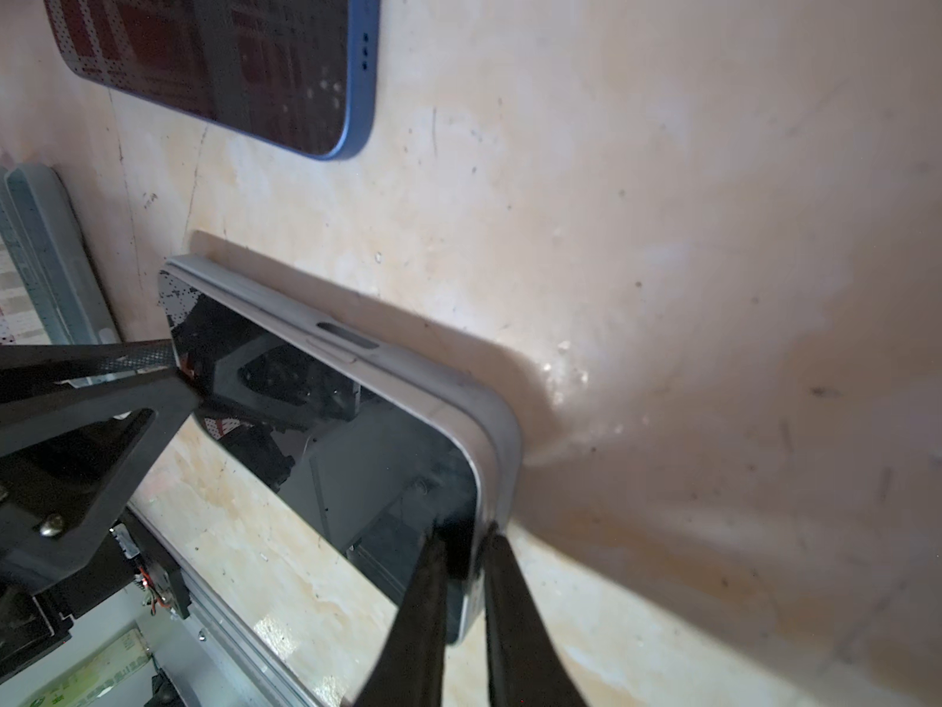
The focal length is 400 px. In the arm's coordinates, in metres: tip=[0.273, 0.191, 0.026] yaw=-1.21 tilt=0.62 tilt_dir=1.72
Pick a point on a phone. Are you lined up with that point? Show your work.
Phone: pixel (372, 435)
Going straight down, the gripper lands at: (460, 570)
Offset right in the picture ≈ -0.025 m
Offset up in the picture ≈ 0.027 m
Picture right, in the arm's axes = (cos(yaw), sin(yaw)) = (cos(-1.21), sin(-1.21)) = (0.353, -0.936)
Picture up, in the arm's axes = (-sin(yaw), cos(yaw)) = (0.936, 0.353)
Move = offset right × picture right + offset up × picture up = -0.025 × (0.353, -0.936) + 0.027 × (0.936, 0.353) = (0.016, 0.033) m
New position = tip + move = (0.273, 0.191) + (0.016, 0.033) = (0.289, 0.224) m
Length of the move = √(0.016² + 0.033²) = 0.037 m
Lined up (within 0.02 m)? 0.037 ≥ 0.02, so no
